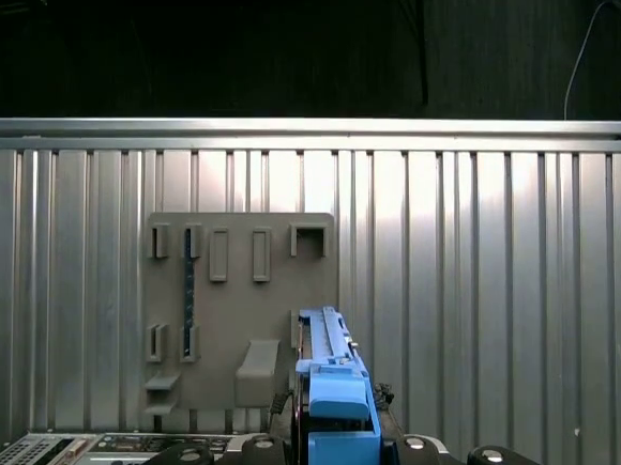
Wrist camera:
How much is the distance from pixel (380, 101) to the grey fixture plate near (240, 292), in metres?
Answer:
Best guess: 0.952 m.
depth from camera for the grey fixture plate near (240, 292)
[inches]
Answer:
About 18.1 in.
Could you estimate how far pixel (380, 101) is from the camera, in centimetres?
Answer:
Roughly 124.9 cm from the viewpoint.
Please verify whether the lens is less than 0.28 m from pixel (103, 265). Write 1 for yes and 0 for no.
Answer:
0
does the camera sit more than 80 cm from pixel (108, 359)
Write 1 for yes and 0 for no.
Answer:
0
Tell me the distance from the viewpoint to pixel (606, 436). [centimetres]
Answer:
Maybe 48.2 cm.
